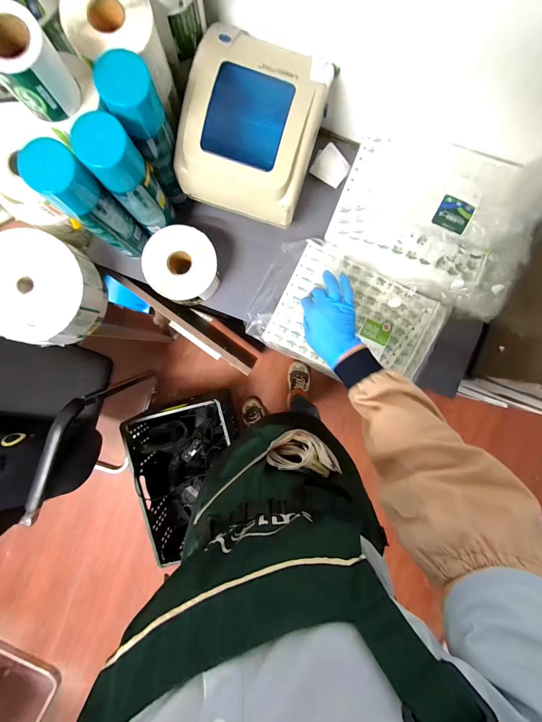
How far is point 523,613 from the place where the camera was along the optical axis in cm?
18.7

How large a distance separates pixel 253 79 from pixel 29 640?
244.2 cm

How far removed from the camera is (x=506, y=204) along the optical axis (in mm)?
462

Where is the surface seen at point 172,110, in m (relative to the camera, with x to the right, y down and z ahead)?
(-0.152, -0.387, 0.430)

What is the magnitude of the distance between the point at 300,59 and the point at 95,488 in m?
1.74

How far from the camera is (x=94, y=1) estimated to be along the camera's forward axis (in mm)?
327

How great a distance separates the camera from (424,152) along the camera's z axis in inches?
19.30

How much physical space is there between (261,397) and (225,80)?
1.18m

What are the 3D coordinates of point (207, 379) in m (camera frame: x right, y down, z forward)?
(-0.324, 0.094, 1.431)

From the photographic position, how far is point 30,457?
2.767 feet

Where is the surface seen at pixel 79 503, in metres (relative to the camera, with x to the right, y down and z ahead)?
(-0.969, 0.723, 1.407)

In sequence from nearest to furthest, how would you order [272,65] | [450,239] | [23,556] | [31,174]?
[31,174]
[272,65]
[450,239]
[23,556]

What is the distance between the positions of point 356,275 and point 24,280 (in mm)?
607

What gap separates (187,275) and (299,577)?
18.44 inches

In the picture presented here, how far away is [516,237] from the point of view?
0.49 metres

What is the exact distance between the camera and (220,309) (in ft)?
1.86

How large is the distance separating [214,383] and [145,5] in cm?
124.3

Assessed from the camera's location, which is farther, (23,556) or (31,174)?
(23,556)

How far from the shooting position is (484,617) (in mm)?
192

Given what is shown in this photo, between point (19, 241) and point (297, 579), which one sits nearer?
point (297, 579)

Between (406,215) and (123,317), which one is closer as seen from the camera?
(406,215)

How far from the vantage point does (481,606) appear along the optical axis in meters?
0.20

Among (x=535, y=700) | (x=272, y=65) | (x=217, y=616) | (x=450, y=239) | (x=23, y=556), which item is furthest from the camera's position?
(x=23, y=556)
